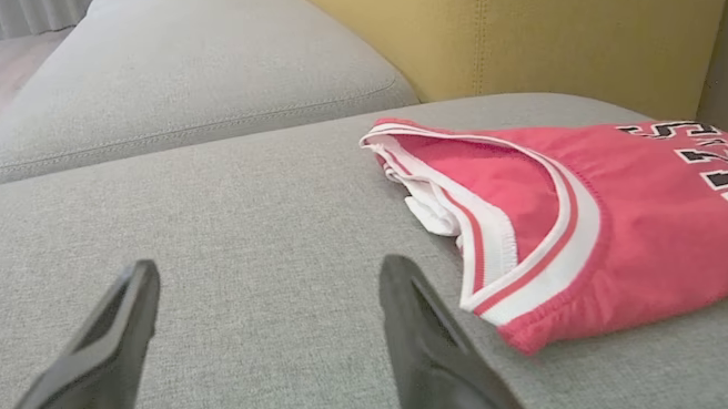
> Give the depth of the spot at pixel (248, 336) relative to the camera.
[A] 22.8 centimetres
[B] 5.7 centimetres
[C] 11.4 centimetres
[A]
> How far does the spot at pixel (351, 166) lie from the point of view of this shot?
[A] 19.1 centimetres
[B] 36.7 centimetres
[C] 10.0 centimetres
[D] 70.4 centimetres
[B]
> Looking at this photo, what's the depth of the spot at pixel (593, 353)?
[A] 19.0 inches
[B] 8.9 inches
[B]
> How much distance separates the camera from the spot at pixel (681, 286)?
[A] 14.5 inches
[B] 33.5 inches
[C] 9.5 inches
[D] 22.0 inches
[C]
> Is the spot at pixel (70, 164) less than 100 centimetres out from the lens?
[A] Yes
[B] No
[A]
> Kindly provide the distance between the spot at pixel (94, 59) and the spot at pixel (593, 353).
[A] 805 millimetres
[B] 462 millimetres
[A]
